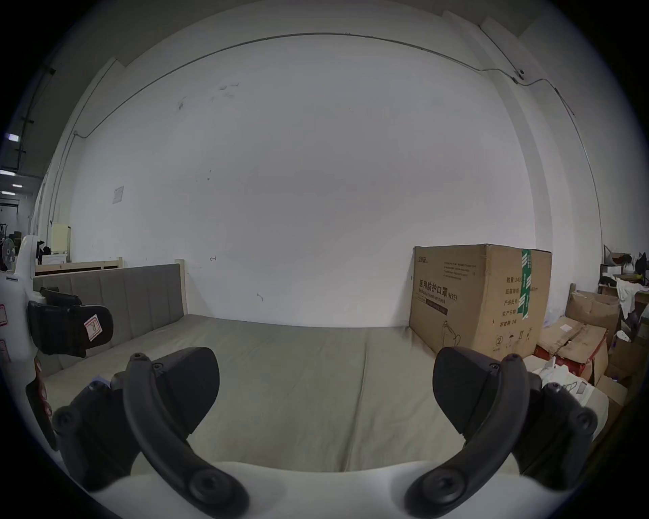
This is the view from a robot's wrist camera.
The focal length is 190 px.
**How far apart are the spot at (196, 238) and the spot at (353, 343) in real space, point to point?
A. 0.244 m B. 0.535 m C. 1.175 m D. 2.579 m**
C. 1.175 m

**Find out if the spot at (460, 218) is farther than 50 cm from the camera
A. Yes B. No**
A. Yes

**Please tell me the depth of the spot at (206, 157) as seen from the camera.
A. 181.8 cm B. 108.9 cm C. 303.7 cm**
B. 108.9 cm

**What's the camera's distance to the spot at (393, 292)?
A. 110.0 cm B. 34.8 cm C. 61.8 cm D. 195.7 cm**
A. 110.0 cm

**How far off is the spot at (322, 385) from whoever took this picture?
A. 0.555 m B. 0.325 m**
A. 0.555 m

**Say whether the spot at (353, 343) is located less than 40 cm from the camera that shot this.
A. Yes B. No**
B. No

